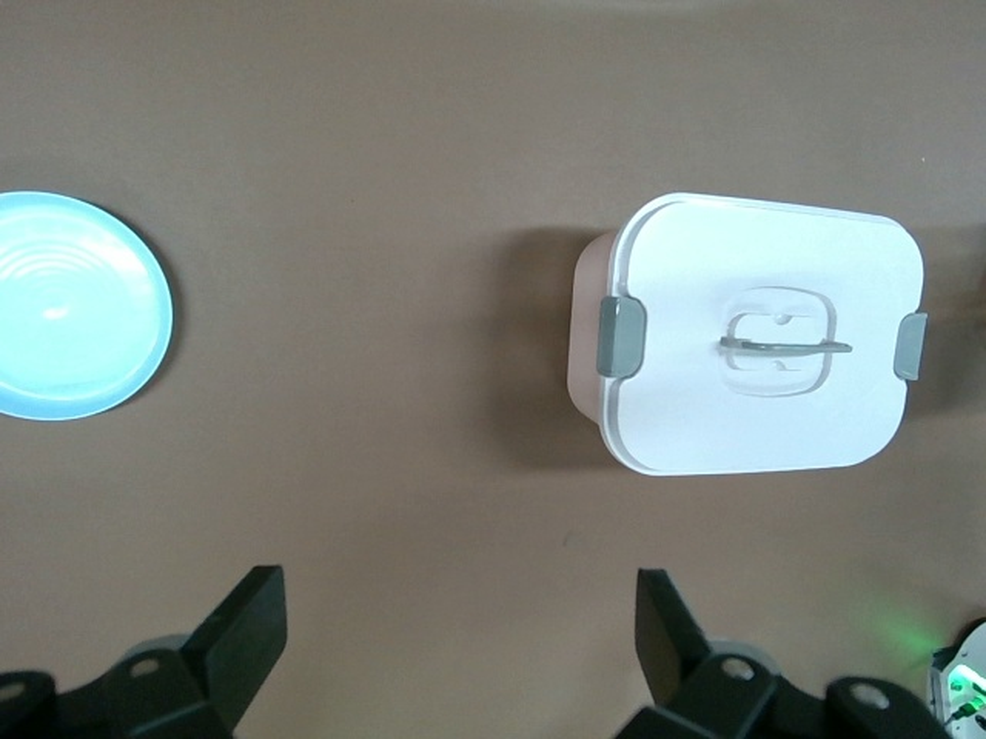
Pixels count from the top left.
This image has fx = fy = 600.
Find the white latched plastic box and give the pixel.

(763,330)

